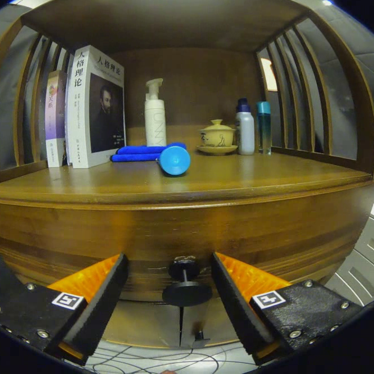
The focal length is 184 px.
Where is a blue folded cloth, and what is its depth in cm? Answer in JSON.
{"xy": [139, 151], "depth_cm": 34.0}
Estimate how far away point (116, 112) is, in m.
0.371
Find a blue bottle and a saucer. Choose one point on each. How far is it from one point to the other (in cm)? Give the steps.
Blue bottle: at (174, 159), depth ≈ 19.7 cm
Saucer: at (218, 150), depth ≈ 35.8 cm
Difference across the image ≈ 10.3 cm
Depth difference = 35.8 − 19.7 = 16.1 cm
Distance = √(difference across the image² + depth difference²) = √(10.3² + 16.1²) = 19.1 cm
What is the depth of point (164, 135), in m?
0.381
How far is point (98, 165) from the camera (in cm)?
31.0
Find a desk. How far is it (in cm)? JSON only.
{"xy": [253, 180], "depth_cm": 16.1}
